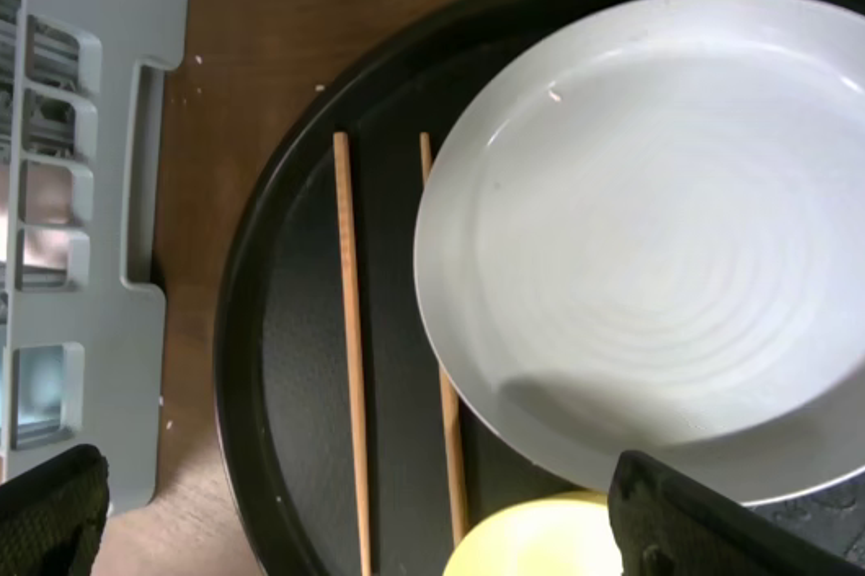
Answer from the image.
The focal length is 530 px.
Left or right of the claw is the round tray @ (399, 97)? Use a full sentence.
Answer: Compared with the jaws, the round tray is off to the right.
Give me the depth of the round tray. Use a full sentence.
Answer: The round tray lies at roughly 274 millimetres from the camera.
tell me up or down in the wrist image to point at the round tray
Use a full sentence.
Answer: For the jaws to point directly at the round tray, the camera frame direction is up.
